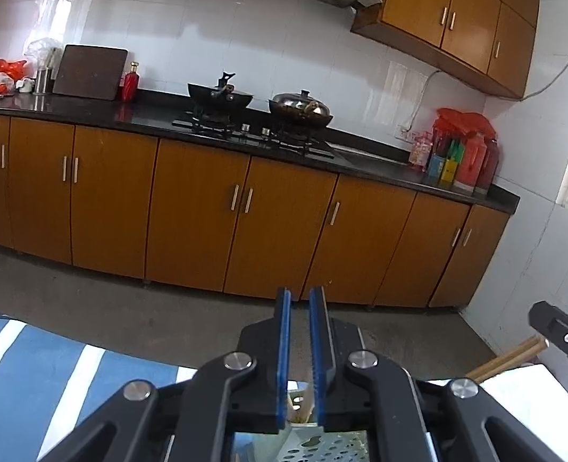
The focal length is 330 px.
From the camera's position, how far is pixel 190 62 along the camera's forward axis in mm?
1516

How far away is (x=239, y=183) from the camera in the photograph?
1.273m

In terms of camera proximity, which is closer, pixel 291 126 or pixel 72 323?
pixel 72 323

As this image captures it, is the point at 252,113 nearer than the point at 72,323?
No

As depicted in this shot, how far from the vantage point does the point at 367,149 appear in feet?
6.086

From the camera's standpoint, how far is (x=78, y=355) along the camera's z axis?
1.091ft

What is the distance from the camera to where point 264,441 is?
0.251 meters

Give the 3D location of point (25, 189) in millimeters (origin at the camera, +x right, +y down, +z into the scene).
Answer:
(-1147, -166, 1105)

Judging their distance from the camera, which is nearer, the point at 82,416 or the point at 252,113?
the point at 82,416

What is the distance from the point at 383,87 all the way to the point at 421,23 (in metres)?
0.503

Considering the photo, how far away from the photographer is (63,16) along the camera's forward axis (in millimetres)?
1245

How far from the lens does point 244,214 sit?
1.335 meters

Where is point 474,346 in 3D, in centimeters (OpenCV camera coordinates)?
(108.7, 68.1, 157.1)

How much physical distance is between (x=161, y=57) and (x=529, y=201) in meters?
2.178

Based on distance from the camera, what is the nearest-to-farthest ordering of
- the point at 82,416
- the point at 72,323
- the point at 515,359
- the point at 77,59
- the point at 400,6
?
1. the point at 515,359
2. the point at 82,416
3. the point at 72,323
4. the point at 400,6
5. the point at 77,59

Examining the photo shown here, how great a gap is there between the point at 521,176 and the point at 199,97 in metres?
1.789

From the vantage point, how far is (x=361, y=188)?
1368mm

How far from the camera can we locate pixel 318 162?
129.1 cm

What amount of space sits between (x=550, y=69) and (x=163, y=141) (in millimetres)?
2108

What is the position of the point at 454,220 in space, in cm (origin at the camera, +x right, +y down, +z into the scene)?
(87.7, -4.7, 152.1)

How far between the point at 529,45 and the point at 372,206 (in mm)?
1533

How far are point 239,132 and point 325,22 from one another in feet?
2.820

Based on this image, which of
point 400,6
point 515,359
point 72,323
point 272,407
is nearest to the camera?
point 272,407
